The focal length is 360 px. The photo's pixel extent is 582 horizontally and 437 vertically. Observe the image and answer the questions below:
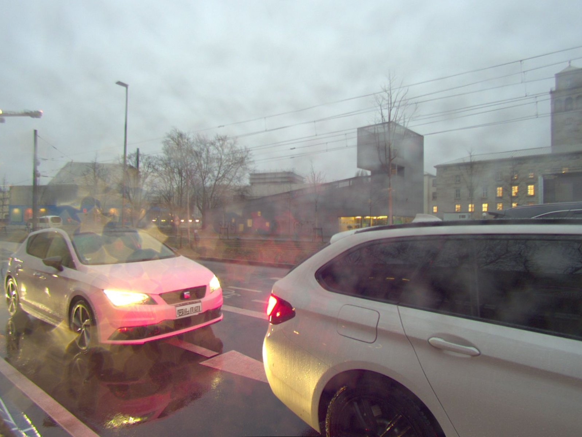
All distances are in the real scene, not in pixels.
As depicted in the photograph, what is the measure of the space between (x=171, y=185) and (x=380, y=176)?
43.7m

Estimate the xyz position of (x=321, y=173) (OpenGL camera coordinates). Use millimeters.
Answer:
(2175, 3169, -26083)

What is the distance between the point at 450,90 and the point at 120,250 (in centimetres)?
557

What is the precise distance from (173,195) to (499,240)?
67872 mm

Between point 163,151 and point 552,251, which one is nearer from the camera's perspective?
point 552,251

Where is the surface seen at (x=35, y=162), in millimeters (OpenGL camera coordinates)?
(-23693, 4999, -33274)

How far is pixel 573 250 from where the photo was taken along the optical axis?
160cm

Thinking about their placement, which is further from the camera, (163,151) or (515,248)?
(163,151)

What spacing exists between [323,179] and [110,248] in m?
21.0

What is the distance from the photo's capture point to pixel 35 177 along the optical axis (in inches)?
1301

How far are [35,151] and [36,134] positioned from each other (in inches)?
62.2

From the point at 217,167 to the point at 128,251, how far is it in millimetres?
68363

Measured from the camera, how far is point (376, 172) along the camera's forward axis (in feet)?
156

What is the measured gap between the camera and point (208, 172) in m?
73.1

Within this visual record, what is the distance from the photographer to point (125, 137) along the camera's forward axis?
19.4 m

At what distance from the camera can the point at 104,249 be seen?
666cm

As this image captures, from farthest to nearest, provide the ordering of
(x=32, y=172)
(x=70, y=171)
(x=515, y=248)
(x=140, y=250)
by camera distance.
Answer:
1. (x=70, y=171)
2. (x=32, y=172)
3. (x=140, y=250)
4. (x=515, y=248)

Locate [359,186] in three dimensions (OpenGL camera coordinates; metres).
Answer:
(8.53, 3.86, -45.27)

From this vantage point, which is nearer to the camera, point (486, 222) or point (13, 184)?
point (486, 222)

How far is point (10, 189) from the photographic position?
35897mm

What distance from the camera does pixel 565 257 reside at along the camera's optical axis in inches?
67.5

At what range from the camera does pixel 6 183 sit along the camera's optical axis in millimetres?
35803

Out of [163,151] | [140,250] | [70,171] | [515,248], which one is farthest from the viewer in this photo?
[163,151]
